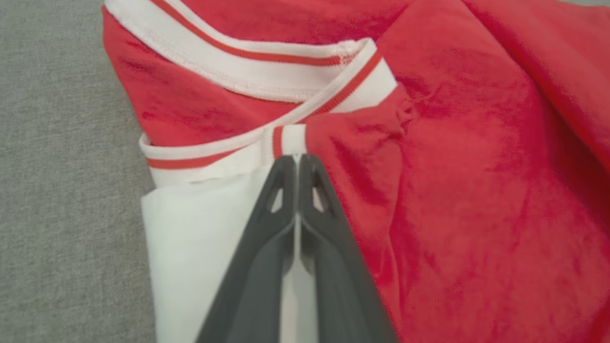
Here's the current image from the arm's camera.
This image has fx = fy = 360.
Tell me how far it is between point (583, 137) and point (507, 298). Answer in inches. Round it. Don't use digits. three inches
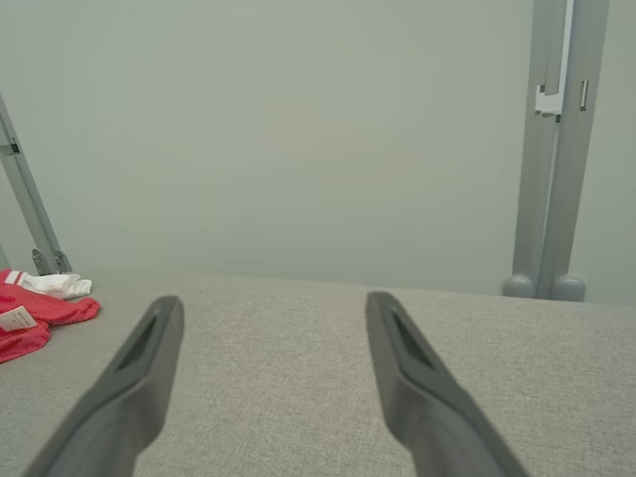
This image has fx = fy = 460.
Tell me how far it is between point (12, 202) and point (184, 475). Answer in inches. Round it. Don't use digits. thirty-eight inches
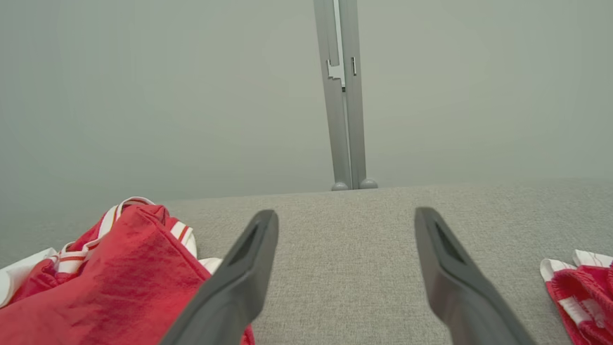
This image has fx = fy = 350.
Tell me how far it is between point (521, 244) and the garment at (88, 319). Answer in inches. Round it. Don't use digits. fourteen inches
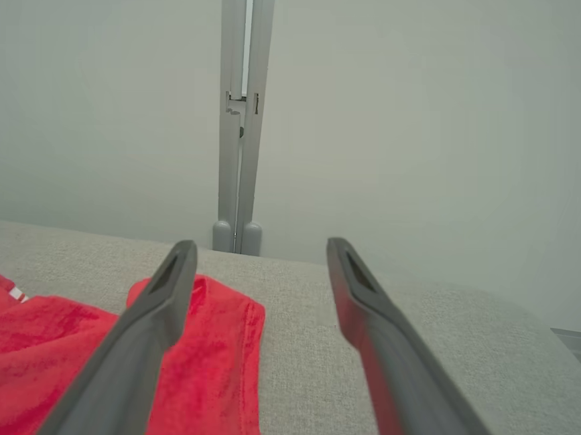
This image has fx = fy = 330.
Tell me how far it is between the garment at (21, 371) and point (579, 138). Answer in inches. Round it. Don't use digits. thirty-two inches
